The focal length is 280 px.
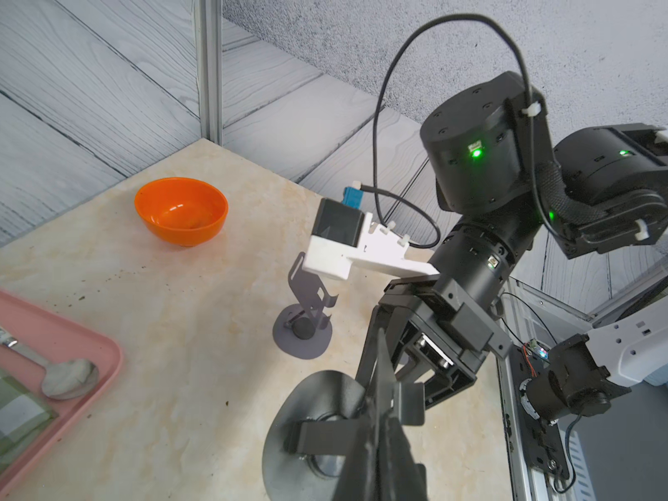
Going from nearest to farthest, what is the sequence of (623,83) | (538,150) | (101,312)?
(538,150)
(101,312)
(623,83)

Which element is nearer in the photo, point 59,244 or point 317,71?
point 59,244

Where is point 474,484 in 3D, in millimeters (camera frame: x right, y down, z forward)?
(180, 283, 327)

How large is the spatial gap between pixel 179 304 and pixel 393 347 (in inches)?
12.68

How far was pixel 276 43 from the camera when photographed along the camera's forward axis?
21.29 inches

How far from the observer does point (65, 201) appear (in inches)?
17.59

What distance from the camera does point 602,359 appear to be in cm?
32.0

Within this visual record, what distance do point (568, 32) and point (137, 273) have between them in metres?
0.69

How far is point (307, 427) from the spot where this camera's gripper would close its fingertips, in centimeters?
8.4

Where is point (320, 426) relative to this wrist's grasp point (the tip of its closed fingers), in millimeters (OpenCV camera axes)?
(-20, 37, 64)

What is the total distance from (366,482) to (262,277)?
1.325 ft

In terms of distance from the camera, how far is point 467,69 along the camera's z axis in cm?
46.4

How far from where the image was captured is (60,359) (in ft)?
1.02

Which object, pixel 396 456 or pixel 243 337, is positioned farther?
pixel 243 337

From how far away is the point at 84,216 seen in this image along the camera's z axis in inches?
17.18

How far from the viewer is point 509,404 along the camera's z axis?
0.41 metres

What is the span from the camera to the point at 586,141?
16.8 cm

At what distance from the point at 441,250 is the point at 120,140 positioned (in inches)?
20.58

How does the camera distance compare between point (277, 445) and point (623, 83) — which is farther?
point (623, 83)

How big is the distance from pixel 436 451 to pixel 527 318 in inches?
14.43

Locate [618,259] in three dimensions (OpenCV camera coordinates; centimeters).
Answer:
(62.3, 1.7, 54.0)

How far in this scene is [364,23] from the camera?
48.1 cm

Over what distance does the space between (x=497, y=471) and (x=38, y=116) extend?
0.71 metres

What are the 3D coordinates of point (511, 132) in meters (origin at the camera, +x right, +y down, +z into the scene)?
(0.096, -0.060, 0.143)

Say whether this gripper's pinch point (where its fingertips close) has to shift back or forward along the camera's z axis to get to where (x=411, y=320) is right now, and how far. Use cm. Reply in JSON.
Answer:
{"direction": "forward", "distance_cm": 7.2}

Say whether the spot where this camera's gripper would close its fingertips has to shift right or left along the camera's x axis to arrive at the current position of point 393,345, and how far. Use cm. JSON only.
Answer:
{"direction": "right", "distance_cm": 2.4}

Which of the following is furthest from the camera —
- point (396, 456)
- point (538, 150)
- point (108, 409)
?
point (108, 409)
